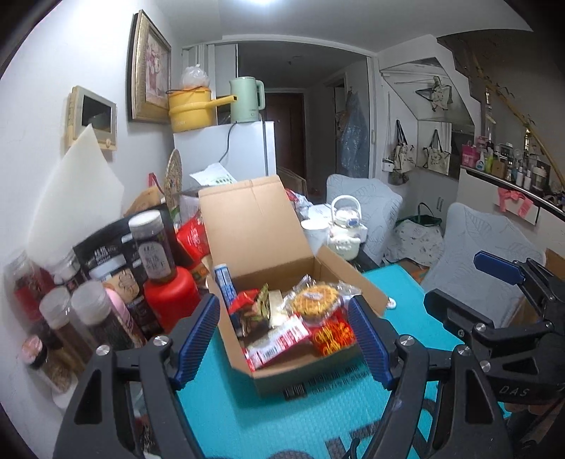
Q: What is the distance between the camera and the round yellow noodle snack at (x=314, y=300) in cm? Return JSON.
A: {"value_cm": 38.6}
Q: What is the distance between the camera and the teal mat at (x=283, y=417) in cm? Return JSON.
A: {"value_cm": 25.5}
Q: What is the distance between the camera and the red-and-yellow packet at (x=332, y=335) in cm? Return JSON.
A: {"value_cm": 34.0}
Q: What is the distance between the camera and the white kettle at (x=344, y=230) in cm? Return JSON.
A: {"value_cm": 60.6}
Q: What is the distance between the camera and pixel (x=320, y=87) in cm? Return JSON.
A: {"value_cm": 282.4}
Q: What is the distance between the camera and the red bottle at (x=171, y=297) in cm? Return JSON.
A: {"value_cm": 31.8}
